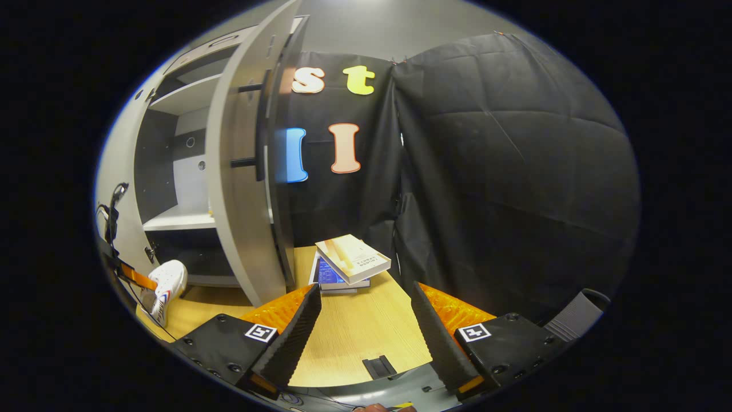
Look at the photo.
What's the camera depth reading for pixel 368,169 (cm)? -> Roughly 102.3 centimeters.
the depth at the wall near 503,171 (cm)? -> Looks like 45.9 centimeters.
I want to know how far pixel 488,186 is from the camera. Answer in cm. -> 53.3 centimeters, roughly.
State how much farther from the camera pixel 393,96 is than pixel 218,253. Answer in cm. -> Pixel 393,96 is farther by 43.2 centimeters.
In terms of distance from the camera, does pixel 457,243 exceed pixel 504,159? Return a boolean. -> True
